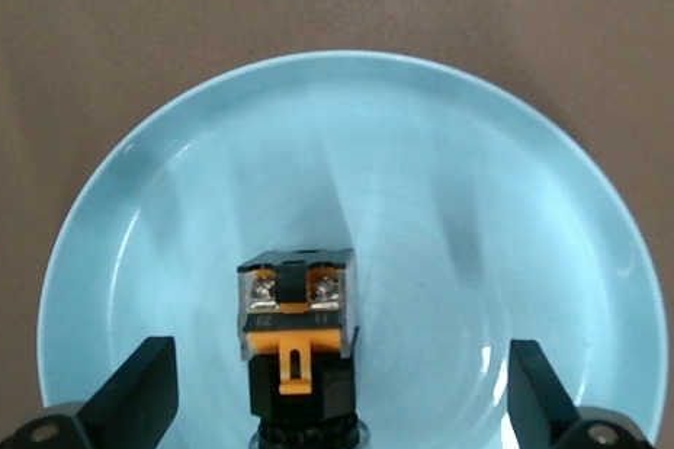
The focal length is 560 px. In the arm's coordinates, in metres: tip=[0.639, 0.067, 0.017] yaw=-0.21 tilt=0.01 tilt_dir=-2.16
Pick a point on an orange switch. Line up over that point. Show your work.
Orange switch: at (298, 348)
Spot straight below the gripper: (342, 370)
Error right in the picture ~ -0.010 m
Error up in the picture ~ 0.014 m
Picture right, in the arm's axes = (cos(yaw), sin(yaw)) = (cos(-0.21), sin(-0.21)) = (0.978, -0.208)
Picture up, in the arm's axes = (-sin(yaw), cos(yaw)) = (0.208, 0.978)
Move = error right * picture right + error up * picture up = -0.010 * (0.978, -0.208) + 0.014 * (0.208, 0.978) = (-0.007, 0.016) m
Target = tip + move = (0.639, 0.067) + (-0.007, 0.016) = (0.632, 0.083) m
Distance to move = sqrt((-0.007)**2 + 0.016**2) = 0.017 m
Lined up already (within 0.02 m)? 0.017 < 0.02, so yes
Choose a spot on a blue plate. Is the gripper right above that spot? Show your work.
Blue plate: at (344, 115)
Spot straight below the gripper: (342, 370)
Error right in the picture ~ 0.002 m
Error up in the picture ~ 0.074 m
Picture right, in the arm's axes = (cos(yaw), sin(yaw)) = (cos(-0.21), sin(-0.21)) = (0.978, -0.208)
Picture up, in the arm's axes = (-sin(yaw), cos(yaw)) = (0.208, 0.978)
Move = error right * picture right + error up * picture up = 0.002 * (0.978, -0.208) + 0.074 * (0.208, 0.978) = (0.017, 0.072) m
Target = tip + move = (0.639, 0.067) + (0.017, 0.072) = (0.656, 0.139) m
Distance to move = sqrt(0.017**2 + 0.072**2) = 0.074 m
Lined up (within 0.02 m)? 0.074 >= 0.02, so no
